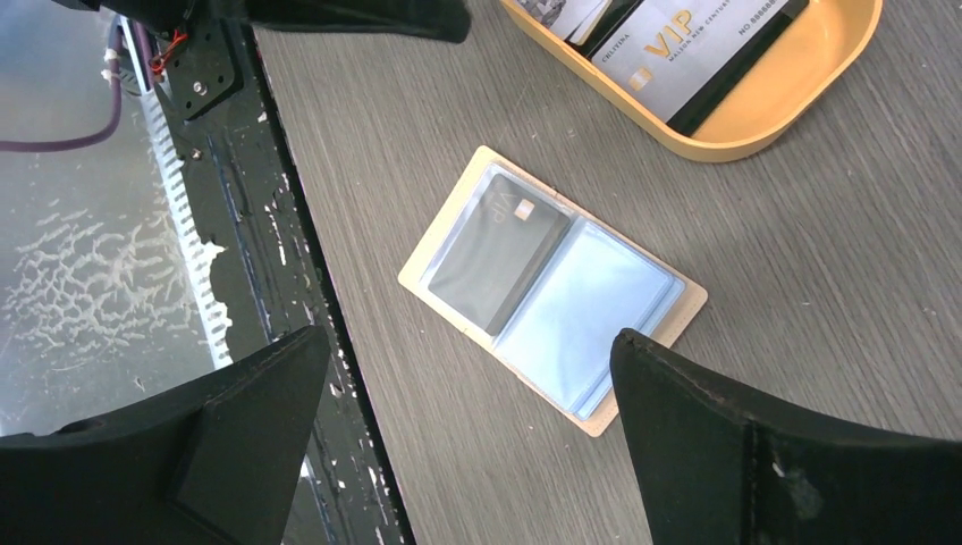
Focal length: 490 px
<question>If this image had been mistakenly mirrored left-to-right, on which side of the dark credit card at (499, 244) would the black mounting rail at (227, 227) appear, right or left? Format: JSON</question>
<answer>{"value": "right"}</answer>
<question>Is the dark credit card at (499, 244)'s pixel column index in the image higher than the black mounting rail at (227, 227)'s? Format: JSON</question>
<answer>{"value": "yes"}</answer>
